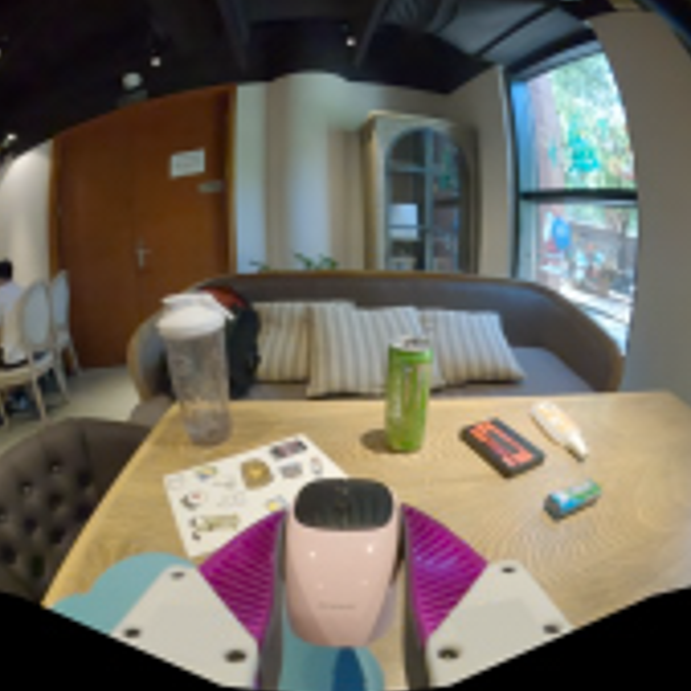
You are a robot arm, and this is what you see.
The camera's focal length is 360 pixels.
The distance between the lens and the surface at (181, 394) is 18 in.
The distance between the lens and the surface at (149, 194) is 99 in.
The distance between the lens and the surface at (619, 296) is 55 in.
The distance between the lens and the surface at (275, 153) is 99 in.
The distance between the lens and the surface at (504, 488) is 15 in.
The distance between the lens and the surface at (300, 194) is 103 in.
